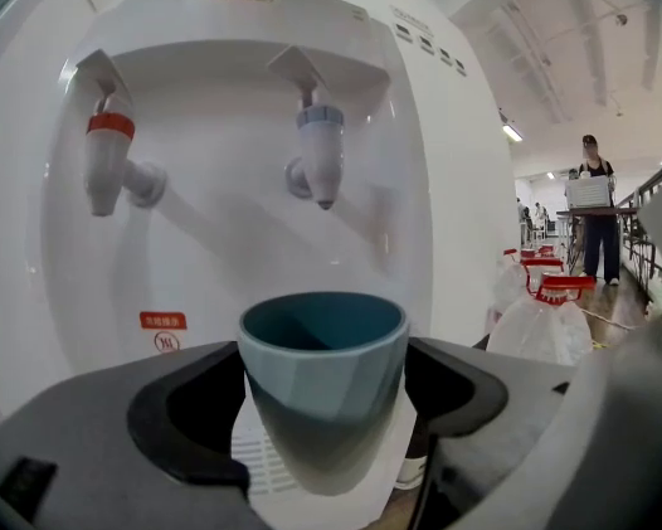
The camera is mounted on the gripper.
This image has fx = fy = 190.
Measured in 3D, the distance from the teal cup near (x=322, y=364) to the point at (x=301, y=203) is 10.6 centimeters.
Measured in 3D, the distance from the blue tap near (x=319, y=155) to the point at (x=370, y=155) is 7.6 centimeters.
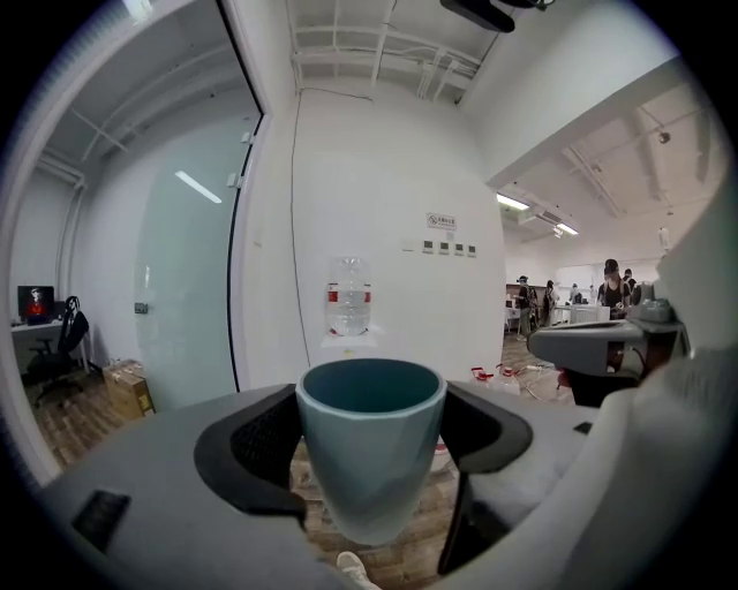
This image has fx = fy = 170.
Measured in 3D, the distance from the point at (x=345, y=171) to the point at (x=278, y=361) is 145.7 centimeters.
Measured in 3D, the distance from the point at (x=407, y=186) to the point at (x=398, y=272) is 69.5 centimeters.
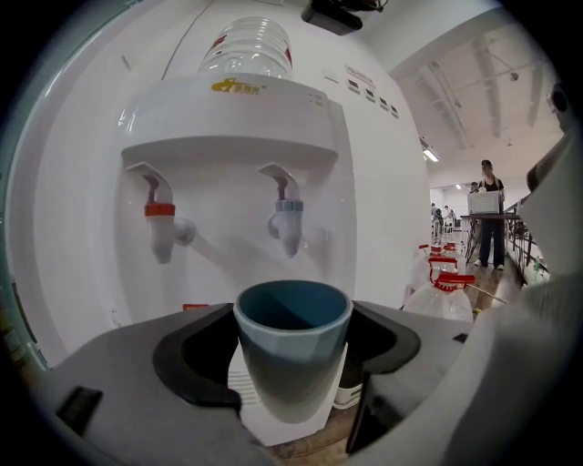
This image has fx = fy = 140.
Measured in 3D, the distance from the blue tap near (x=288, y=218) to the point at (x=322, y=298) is 7.2 centimeters.
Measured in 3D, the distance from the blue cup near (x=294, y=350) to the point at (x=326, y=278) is 12.8 centimeters.
